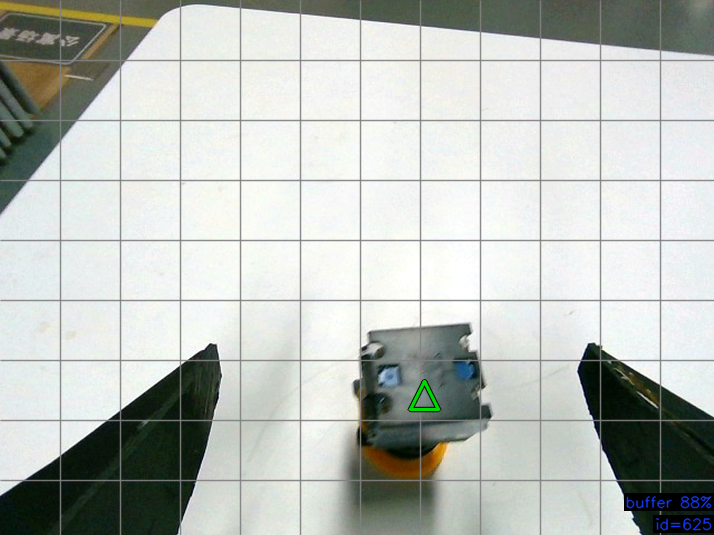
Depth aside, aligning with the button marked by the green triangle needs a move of 7 millimeters to the right and 17 millimeters down.
